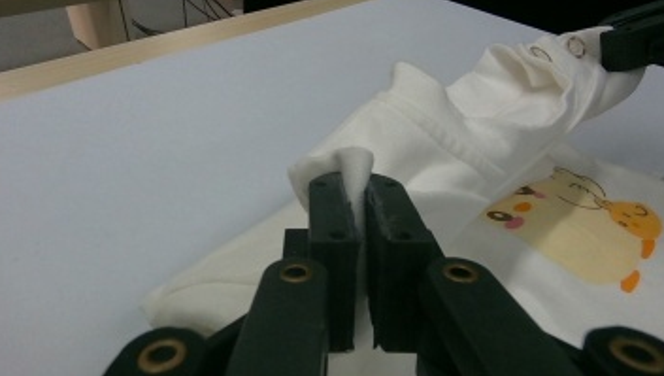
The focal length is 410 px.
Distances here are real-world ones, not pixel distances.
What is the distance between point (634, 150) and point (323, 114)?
230 mm

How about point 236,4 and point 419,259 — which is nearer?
point 419,259

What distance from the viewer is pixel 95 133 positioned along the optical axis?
260mm

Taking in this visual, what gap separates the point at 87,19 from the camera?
5.479 ft

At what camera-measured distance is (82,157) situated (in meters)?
0.24

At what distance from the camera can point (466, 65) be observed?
39.4 centimetres

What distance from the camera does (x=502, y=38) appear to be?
18.12 inches

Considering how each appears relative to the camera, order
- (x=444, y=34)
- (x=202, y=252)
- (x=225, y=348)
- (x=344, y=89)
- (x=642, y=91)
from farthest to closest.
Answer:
(x=444, y=34)
(x=642, y=91)
(x=344, y=89)
(x=202, y=252)
(x=225, y=348)

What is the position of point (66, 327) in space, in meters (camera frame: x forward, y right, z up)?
(0.162, -0.107, -0.057)

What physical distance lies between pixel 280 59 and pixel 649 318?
1.034 ft

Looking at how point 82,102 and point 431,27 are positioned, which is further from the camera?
point 431,27

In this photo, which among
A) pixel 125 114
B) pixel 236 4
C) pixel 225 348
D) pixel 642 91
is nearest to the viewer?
pixel 225 348

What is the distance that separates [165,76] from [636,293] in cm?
34.0

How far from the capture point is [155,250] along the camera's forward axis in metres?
0.20

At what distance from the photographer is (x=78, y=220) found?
0.672 ft

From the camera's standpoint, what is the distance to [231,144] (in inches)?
10.40

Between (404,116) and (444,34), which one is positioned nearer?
(404,116)

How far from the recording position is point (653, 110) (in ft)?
1.16

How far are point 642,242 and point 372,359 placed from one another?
172 mm

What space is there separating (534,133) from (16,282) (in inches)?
9.71

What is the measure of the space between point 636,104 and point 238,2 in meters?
2.31

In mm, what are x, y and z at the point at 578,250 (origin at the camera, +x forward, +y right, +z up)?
(220, 130, -33)

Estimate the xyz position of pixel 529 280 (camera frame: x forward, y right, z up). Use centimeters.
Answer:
(20.4, 9.6, -4.5)
